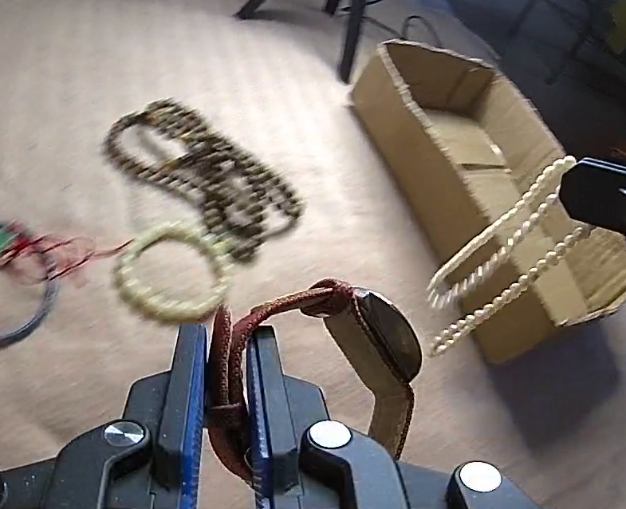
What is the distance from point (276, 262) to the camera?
284mm

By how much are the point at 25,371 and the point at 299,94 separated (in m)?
0.300

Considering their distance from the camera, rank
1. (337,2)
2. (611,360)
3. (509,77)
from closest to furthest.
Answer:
(611,360)
(337,2)
(509,77)

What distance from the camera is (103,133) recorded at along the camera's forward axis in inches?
11.15

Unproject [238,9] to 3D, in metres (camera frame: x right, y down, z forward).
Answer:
(-0.068, -0.241, 0.439)

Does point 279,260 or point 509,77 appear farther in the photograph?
point 509,77

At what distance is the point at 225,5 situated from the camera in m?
0.435

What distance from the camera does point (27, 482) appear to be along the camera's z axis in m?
0.065

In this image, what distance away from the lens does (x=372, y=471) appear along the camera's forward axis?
7.4cm

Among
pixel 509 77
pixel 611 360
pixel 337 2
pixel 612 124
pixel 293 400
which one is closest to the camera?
pixel 293 400

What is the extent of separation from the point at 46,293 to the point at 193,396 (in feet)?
0.534

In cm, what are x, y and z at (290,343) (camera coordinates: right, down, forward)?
(-1.1, 4.7, 25.8)

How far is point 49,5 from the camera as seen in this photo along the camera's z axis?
0.334m

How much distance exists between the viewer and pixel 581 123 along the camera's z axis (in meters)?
1.636

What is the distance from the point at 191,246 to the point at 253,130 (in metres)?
0.117

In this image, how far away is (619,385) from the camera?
1.192 ft

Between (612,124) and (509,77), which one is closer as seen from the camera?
(509,77)

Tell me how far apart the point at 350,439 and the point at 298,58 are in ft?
1.332

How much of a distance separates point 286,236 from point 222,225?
4.0cm

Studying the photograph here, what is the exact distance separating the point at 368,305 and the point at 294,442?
0.053 metres

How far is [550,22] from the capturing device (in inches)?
74.76

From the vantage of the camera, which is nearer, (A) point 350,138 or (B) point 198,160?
(B) point 198,160

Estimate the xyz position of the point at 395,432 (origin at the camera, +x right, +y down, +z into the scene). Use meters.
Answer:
(0.024, 0.049, 0.130)
